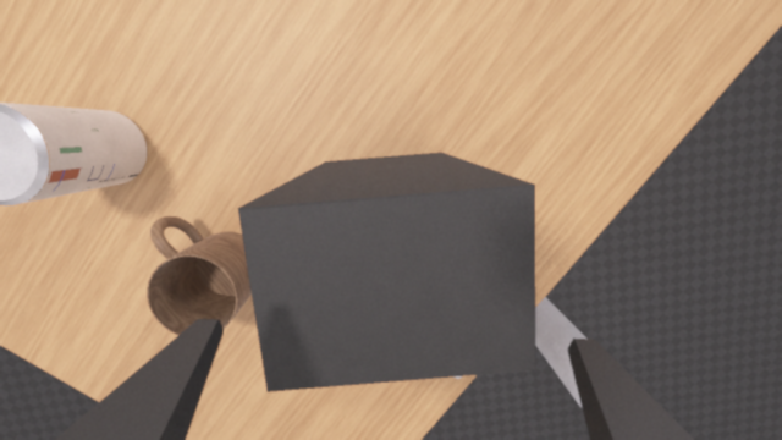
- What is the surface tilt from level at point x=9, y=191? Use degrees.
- approx. 0°
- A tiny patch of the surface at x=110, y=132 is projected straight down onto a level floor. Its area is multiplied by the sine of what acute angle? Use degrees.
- approx. 0°
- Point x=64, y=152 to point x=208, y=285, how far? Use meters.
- approx. 0.173 meters
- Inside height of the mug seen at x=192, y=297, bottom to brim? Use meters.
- approx. 0.080 meters
